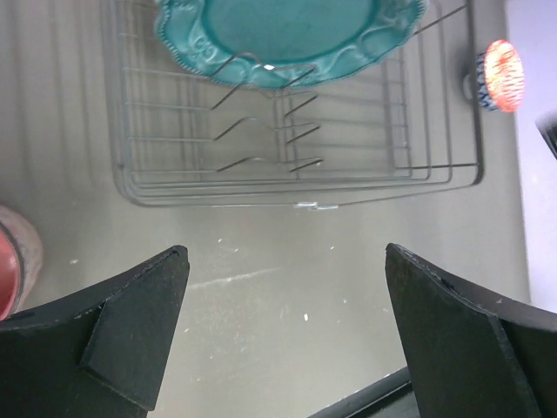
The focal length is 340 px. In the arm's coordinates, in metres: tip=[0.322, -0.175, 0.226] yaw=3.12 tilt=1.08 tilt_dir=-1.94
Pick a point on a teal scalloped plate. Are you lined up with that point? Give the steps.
Teal scalloped plate: pixel (278, 35)
Going straight down, the gripper lands at: (171, 249)
Gap right in the picture: about 0.062 m
Gap up in the picture: about 0.184 m
Picture right, in the arm's axes = (cos(yaw), sin(yaw)) = (cos(3.12), sin(3.12)) = (-1.000, 0.022)
Picture up, in the arm's axes = (-sin(yaw), cos(yaw)) = (-0.022, -1.000)
Move = gap right * picture right + gap up * picture up = 0.062 * (-1.000, 0.022) + 0.184 * (-0.022, -1.000) = (-0.066, -0.183) m
Goal = tip + move = (0.322, -0.175) + (-0.066, -0.183) = (0.256, -0.358) m
Distance to move = sqrt((-0.066)^2 + (-0.183)^2) = 0.195 m
Lined up (within 0.02 m)? 0.195 >= 0.02, so no
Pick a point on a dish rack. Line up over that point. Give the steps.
Dish rack: pixel (295, 165)
Going straight down, the gripper lands at: (171, 249)
Gap right in the picture: about 0.139 m
Gap up in the picture: about 0.097 m
Picture right, in the arm's axes = (cos(yaw), sin(yaw)) = (cos(3.12), sin(3.12)) = (-1.000, 0.022)
Picture up, in the arm's axes = (-sin(yaw), cos(yaw)) = (-0.022, -1.000)
Move = gap right * picture right + gap up * picture up = 0.139 * (-1.000, 0.022) + 0.097 * (-0.022, -1.000) = (-0.141, -0.094) m
Goal = tip + move = (0.322, -0.175) + (-0.141, -0.094) = (0.181, -0.269) m
Distance to move = sqrt((-0.141)^2 + (-0.094)^2) = 0.169 m
Lined up before the move (within 0.02 m)? 0.169 >= 0.02, so no
